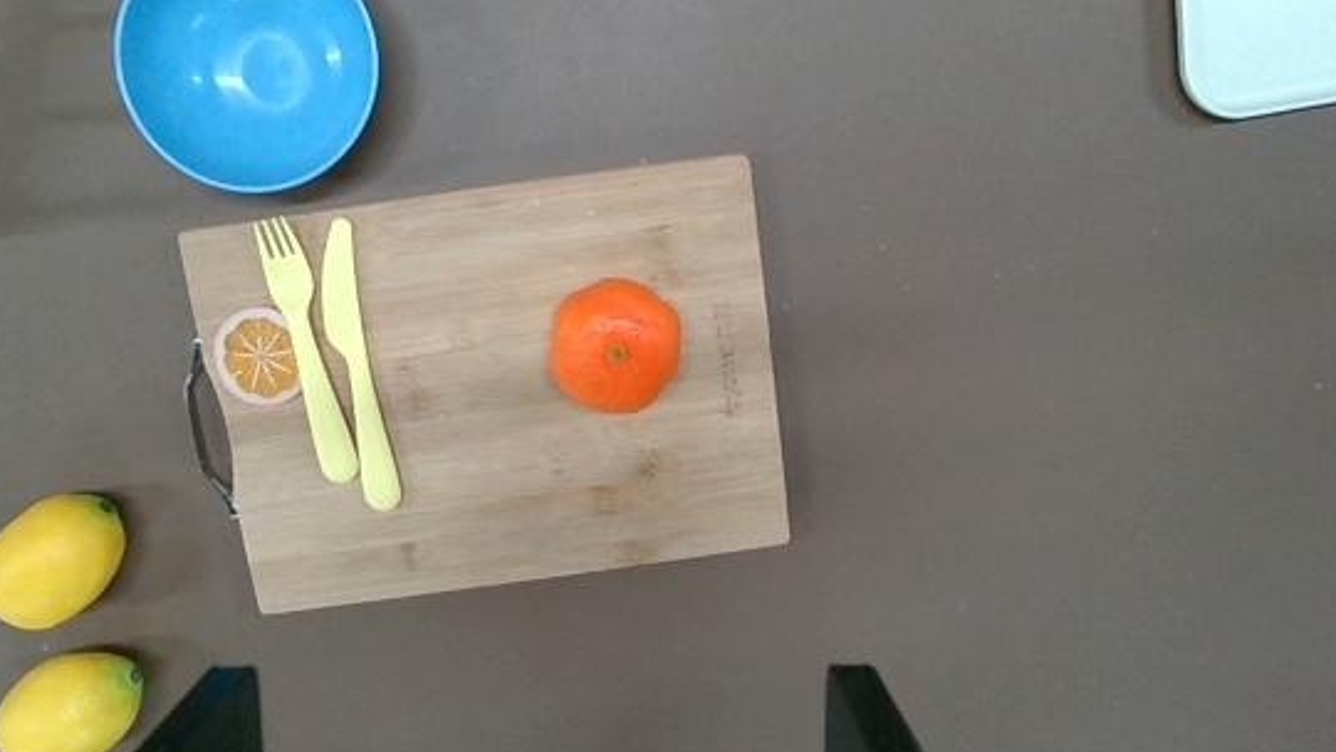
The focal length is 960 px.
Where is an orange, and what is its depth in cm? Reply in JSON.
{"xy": [617, 332], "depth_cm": 50.4}
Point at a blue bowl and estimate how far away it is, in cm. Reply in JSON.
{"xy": [243, 35], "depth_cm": 52.5}
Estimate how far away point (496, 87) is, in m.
0.549
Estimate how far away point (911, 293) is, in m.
0.576
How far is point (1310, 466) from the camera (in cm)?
60.3
